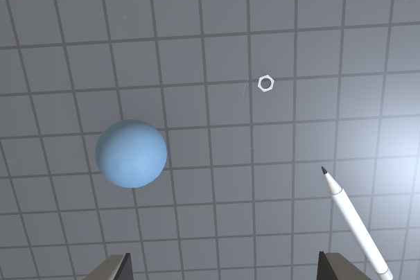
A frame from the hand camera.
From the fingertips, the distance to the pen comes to 144 mm.
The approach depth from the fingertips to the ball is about 63 mm.
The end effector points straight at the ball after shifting 53 mm to the left and 25 mm up.
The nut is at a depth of 192 mm.
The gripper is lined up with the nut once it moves 30 mm to the right and 59 mm up.
